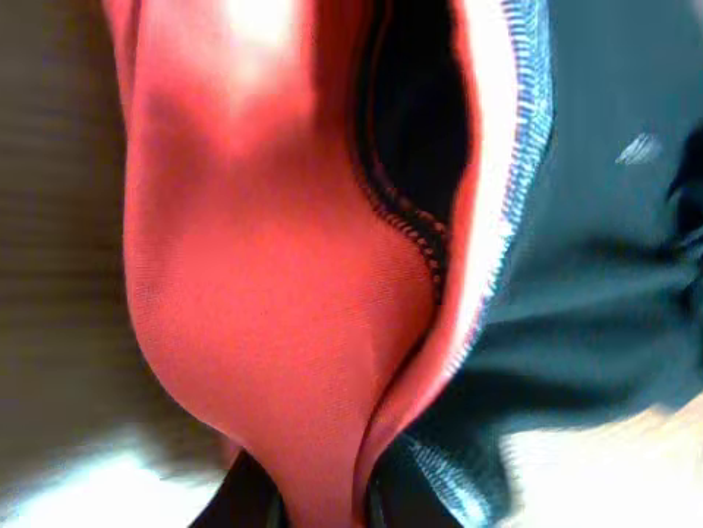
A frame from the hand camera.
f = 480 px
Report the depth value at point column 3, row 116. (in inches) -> ~3.0 in
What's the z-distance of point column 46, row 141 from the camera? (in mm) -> ~80 mm
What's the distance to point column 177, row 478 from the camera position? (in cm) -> ~10.3 cm
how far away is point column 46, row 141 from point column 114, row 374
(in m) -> ~0.046 m
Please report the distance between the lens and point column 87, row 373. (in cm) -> ~8.9 cm
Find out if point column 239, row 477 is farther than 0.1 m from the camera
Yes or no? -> no
